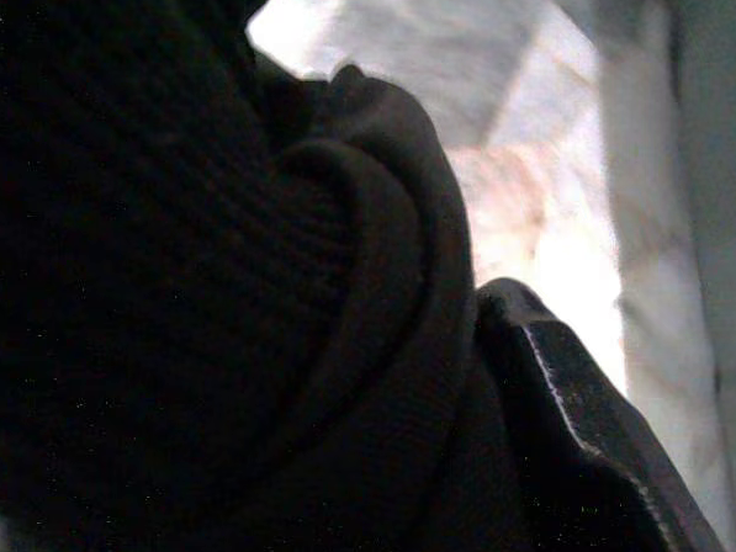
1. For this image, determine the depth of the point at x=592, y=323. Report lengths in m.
around 0.741 m
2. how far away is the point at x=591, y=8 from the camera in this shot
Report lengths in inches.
around 33.8 in
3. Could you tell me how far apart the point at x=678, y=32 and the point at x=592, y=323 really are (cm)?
around 47.0 cm
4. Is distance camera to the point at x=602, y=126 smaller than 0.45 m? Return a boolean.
false
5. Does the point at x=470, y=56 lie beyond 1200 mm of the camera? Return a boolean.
false
